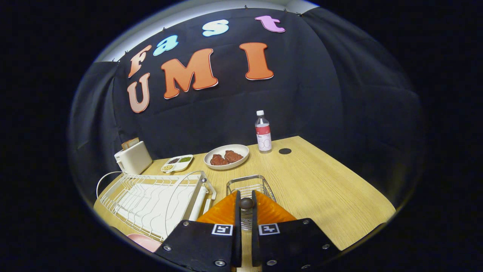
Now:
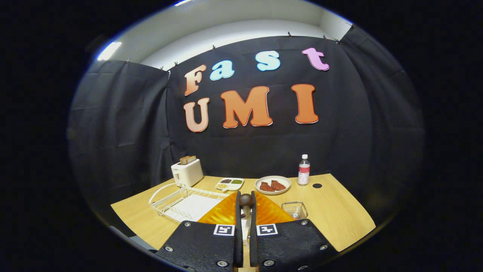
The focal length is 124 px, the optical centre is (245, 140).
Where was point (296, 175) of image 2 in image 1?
[255, 141]
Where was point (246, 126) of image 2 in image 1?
[188, 92]
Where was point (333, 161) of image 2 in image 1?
[298, 120]
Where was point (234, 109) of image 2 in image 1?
[175, 76]
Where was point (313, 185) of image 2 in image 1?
[279, 150]
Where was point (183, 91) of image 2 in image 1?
[127, 74]
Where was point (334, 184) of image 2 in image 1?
[308, 147]
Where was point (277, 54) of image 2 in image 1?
[226, 22]
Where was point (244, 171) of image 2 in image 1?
[194, 145]
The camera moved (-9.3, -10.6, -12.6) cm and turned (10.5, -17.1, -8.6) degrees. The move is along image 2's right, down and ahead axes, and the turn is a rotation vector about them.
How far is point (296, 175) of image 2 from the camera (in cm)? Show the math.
Same point in image 1: (255, 141)
Lens distortion: too large to triangulate
Depth: about 75.3 cm
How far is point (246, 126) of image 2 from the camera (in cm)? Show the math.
Same point in image 1: (188, 92)
Lens distortion: too large to triangulate
Depth: about 82.5 cm
